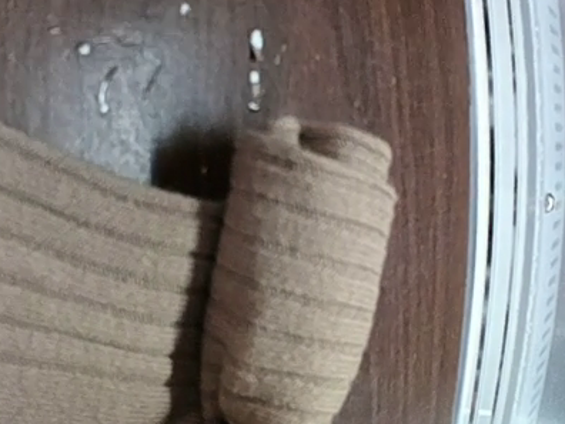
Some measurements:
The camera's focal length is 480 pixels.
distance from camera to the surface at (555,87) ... 23.4 centimetres
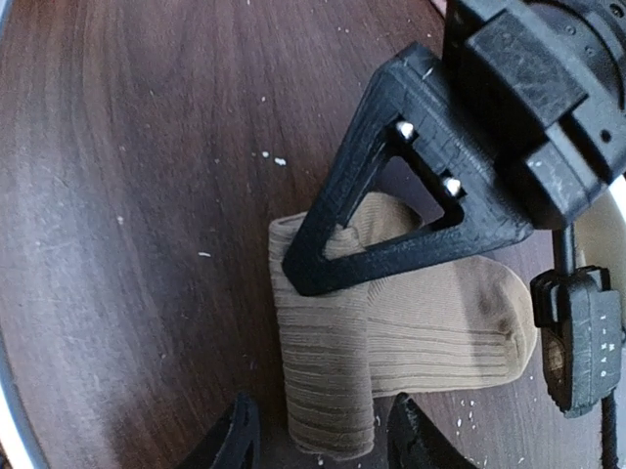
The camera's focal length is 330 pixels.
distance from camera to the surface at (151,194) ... 11.2 centimetres
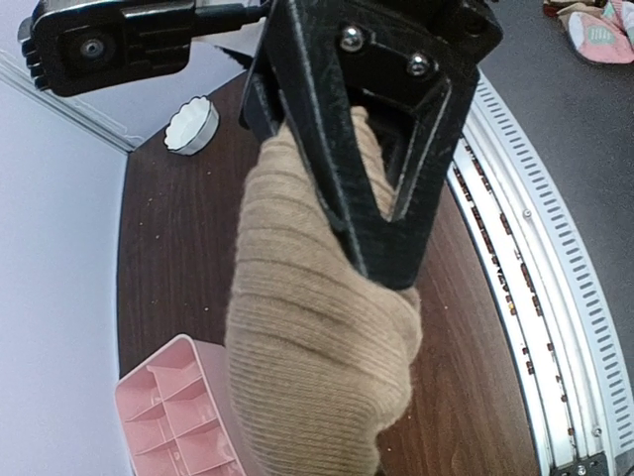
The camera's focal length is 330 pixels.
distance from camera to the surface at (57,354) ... 48.8 centimetres
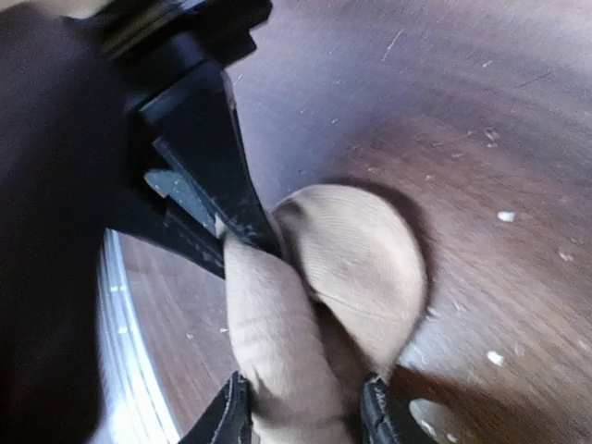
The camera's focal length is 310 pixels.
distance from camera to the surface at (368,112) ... 12.3 centimetres
